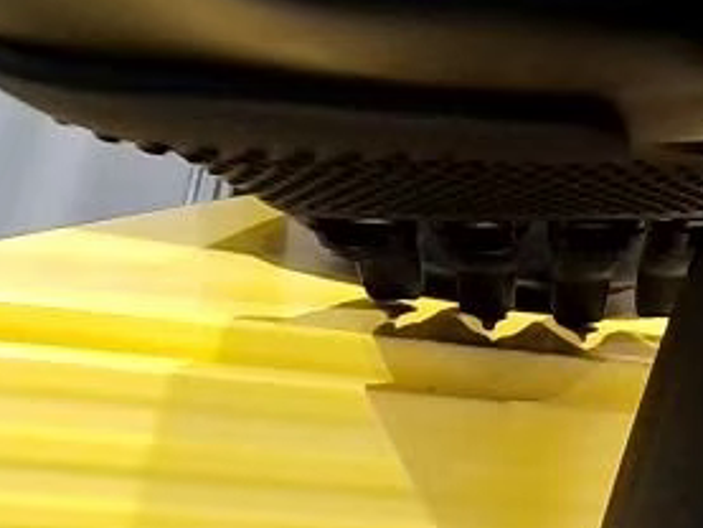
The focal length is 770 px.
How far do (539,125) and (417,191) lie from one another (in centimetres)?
2.2

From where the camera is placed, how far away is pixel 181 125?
70 millimetres

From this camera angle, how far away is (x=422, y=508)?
0.137 metres

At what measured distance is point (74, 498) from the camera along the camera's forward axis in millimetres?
150

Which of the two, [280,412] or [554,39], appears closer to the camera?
[554,39]

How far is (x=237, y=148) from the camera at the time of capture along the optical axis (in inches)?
2.98

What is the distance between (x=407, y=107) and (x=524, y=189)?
2.1 centimetres

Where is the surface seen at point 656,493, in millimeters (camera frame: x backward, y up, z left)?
(-65, -21, -27)

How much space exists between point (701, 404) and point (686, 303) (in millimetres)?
10

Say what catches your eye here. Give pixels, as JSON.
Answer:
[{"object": "yellow lip", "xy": [87, 453]}]

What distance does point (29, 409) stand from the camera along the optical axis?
148mm

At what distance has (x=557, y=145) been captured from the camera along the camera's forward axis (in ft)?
0.220

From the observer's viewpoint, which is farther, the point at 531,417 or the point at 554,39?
the point at 531,417

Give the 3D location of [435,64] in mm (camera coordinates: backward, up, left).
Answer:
(-59, 14, -6)

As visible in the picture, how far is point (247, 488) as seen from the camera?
0.472 feet

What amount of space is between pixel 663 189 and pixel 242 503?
0.332 ft

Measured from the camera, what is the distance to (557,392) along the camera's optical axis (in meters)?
0.123
